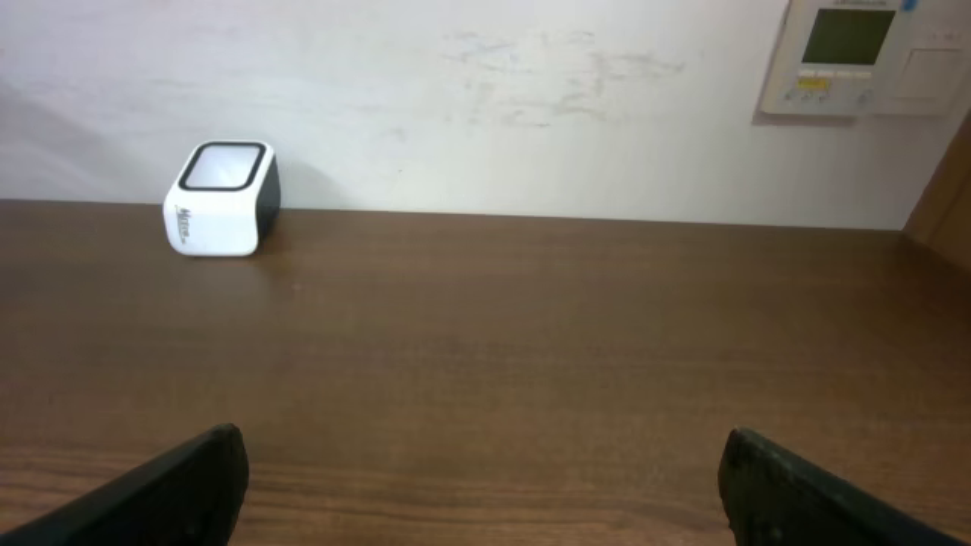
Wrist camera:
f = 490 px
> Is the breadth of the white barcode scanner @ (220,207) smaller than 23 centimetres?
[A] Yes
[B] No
[A]
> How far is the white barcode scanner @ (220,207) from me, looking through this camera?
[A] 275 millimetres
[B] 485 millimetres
[B]
